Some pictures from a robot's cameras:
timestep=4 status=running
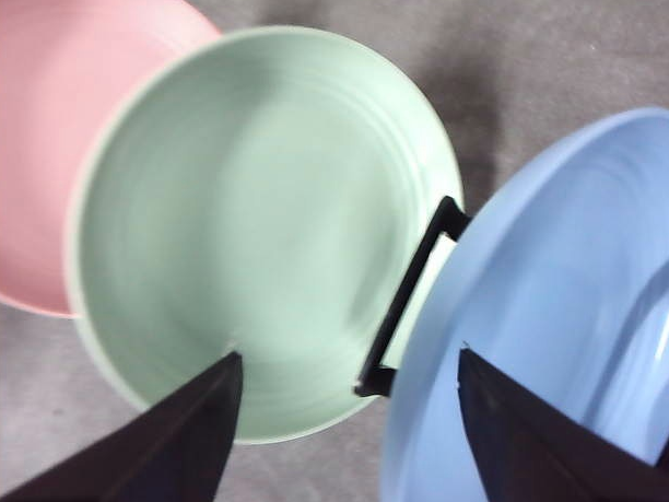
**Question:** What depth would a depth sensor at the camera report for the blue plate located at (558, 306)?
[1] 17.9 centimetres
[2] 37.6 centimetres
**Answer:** [1] 17.9 centimetres

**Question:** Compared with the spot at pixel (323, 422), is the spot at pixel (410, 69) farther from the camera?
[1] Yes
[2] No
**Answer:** [1] Yes

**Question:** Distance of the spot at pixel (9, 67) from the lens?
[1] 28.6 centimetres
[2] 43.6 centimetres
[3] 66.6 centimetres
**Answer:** [1] 28.6 centimetres

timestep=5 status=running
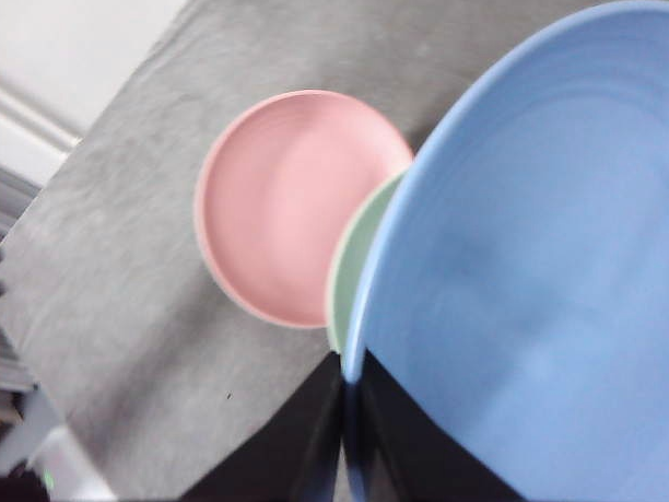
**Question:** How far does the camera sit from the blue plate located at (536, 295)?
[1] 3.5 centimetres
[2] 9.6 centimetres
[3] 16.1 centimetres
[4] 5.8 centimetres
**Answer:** [3] 16.1 centimetres

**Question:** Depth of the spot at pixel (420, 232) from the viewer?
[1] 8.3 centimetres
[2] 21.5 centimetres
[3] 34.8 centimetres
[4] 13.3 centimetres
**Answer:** [4] 13.3 centimetres

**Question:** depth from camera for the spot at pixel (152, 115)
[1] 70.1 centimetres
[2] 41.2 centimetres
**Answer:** [1] 70.1 centimetres

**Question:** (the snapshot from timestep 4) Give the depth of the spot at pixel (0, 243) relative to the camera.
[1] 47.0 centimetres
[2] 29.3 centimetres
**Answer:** [2] 29.3 centimetres

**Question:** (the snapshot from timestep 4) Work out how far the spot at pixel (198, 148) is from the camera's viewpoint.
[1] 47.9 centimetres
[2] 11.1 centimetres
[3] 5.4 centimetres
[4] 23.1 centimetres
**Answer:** [4] 23.1 centimetres

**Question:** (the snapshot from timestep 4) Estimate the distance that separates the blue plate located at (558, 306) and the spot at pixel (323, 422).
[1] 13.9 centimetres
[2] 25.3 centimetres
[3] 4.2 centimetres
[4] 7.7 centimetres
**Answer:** [1] 13.9 centimetres

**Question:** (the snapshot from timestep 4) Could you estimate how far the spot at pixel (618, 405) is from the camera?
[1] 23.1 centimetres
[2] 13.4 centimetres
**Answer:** [1] 23.1 centimetres

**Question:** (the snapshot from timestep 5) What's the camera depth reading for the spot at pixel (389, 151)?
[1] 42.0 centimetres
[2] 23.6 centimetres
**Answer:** [1] 42.0 centimetres

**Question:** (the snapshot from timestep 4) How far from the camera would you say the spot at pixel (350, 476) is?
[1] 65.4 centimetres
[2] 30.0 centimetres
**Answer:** [2] 30.0 centimetres

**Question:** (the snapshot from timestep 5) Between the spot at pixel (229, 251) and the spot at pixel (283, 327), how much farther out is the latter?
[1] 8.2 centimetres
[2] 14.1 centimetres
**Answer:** [1] 8.2 centimetres

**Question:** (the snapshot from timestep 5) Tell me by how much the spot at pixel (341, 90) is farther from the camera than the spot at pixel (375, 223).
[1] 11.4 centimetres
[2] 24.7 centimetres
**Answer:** [2] 24.7 centimetres

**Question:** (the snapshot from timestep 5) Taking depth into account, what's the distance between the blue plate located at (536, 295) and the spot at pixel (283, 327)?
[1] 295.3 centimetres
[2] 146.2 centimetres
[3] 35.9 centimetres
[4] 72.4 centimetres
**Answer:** [3] 35.9 centimetres

